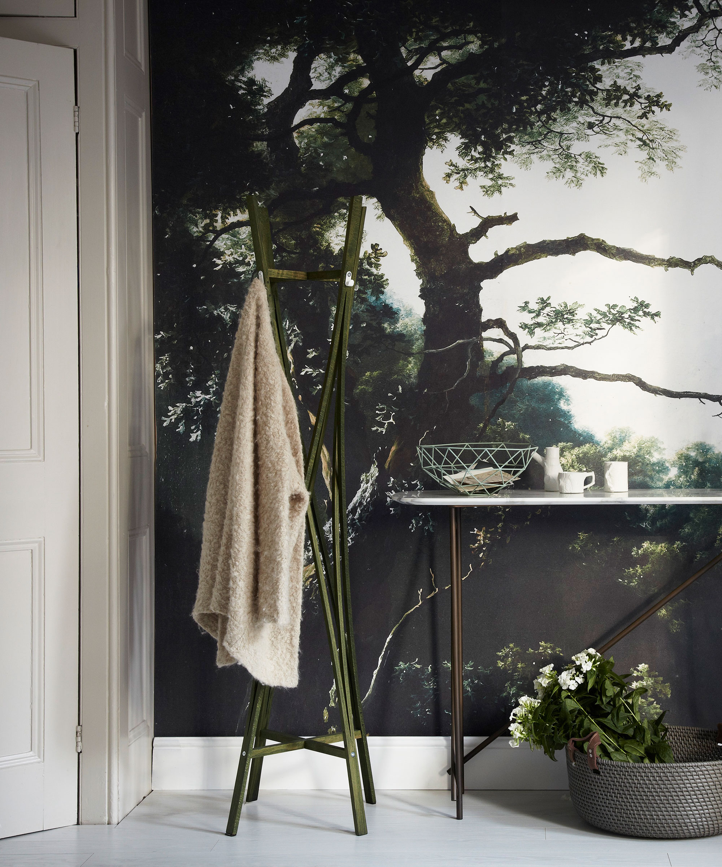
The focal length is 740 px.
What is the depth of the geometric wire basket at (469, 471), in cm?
222.9
